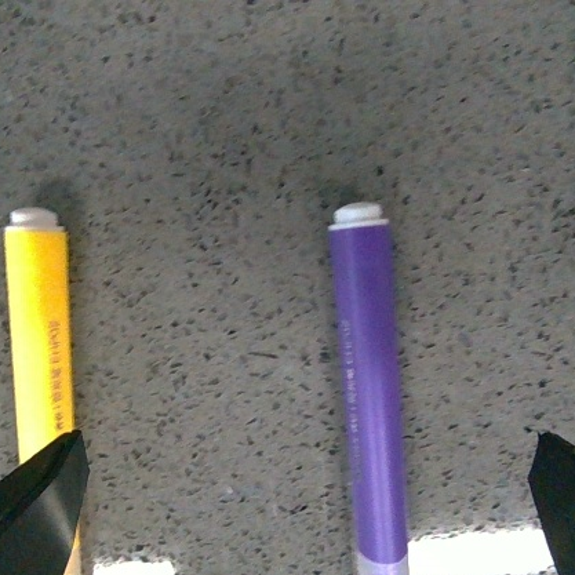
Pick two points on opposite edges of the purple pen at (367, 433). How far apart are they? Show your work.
True span ≈ 1.4 cm
Edges: (346, 435), (401, 430)
Apparent span = √((401 - 346)² + (435 - 430)²) = 55 px
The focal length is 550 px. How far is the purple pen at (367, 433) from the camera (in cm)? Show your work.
Depth = focal length × true span / apparent span = 550 × 1.4 / 55 = 14.0 cm
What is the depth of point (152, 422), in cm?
15.8
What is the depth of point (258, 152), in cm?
14.5
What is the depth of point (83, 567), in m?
0.165
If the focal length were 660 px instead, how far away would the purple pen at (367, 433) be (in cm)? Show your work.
Depth = focal length × true span / apparent span = 660 × 1.4 / 55 = 16.8 cm
